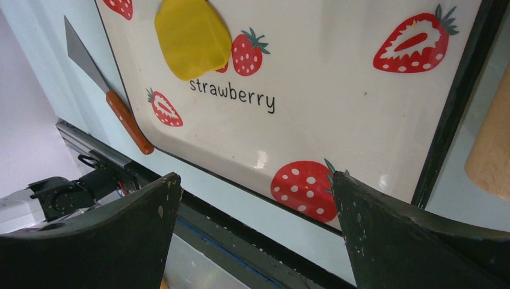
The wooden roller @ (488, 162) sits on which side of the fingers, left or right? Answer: Right
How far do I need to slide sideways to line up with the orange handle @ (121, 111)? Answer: 8.3 in left
